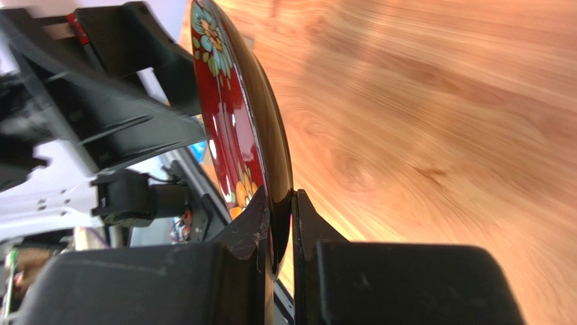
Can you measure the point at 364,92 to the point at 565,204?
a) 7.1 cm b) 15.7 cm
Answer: b)
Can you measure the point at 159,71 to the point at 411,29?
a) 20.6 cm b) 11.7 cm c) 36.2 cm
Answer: a)
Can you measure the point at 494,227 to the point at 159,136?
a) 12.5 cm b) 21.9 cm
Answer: b)
